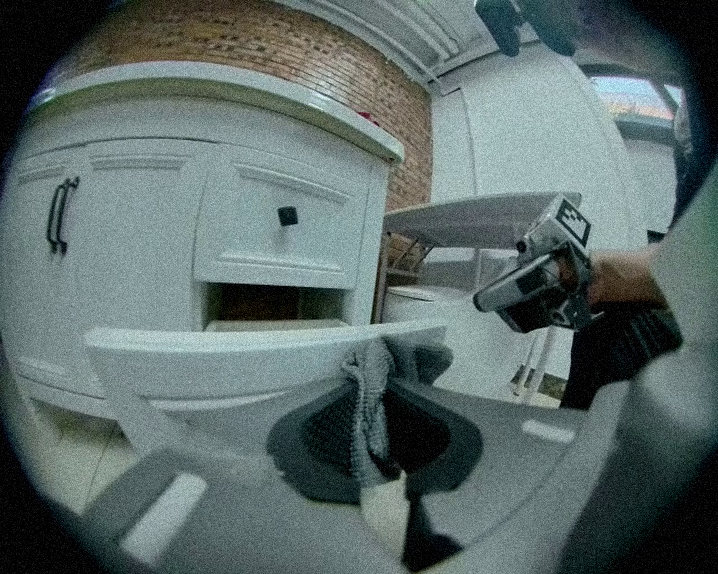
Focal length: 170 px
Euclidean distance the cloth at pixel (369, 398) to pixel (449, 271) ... 118.4 centimetres
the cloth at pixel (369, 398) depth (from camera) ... 8.3 centimetres
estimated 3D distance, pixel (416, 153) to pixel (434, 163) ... 23.6 centimetres
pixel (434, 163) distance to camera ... 121.0 centimetres
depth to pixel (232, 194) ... 20.3 centimetres
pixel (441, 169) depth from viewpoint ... 116.5 centimetres
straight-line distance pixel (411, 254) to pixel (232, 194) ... 95.7 centimetres
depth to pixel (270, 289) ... 61.0 centimetres
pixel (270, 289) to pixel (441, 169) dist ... 153.5 centimetres
